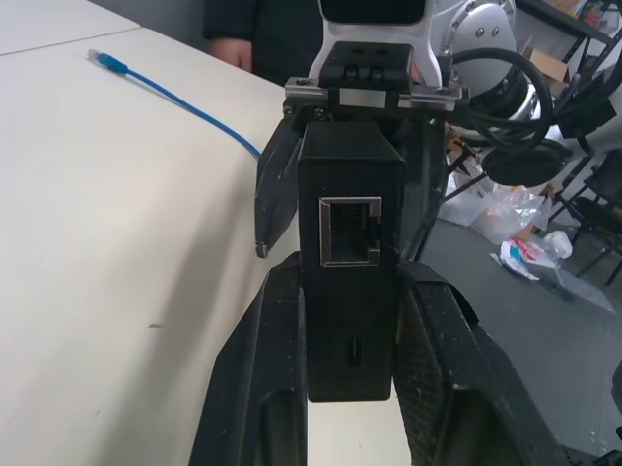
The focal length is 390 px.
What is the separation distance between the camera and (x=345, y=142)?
9.3 centimetres

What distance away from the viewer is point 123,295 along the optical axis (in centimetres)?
19.3

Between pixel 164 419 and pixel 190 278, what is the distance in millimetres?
81

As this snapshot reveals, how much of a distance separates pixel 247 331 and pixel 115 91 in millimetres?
369

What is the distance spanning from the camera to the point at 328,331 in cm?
8.7

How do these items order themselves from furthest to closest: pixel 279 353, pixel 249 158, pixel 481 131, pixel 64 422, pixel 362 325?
pixel 249 158
pixel 481 131
pixel 64 422
pixel 362 325
pixel 279 353

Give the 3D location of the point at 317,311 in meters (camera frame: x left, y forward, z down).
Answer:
(-0.001, 0.086, 0.017)

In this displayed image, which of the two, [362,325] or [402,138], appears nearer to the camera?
[362,325]

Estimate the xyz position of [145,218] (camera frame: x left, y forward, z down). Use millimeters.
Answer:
(103, 242, -9)

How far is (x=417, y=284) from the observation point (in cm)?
8.0

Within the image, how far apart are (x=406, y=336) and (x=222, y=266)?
0.573 ft

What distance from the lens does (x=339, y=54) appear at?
0.509 feet

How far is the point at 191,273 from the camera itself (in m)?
0.221

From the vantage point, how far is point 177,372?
0.568 ft

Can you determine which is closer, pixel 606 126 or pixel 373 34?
pixel 373 34

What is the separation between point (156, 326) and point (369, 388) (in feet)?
0.431

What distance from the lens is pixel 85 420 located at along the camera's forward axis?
14.4cm

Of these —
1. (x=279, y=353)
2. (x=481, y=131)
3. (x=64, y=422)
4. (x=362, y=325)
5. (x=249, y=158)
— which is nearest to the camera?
(x=279, y=353)

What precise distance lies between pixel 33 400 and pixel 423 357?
14.9 cm

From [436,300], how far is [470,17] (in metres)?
0.230

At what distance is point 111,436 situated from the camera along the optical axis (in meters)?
0.143

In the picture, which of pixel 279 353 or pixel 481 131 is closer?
pixel 279 353

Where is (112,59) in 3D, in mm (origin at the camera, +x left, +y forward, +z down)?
(197, 384, -173)
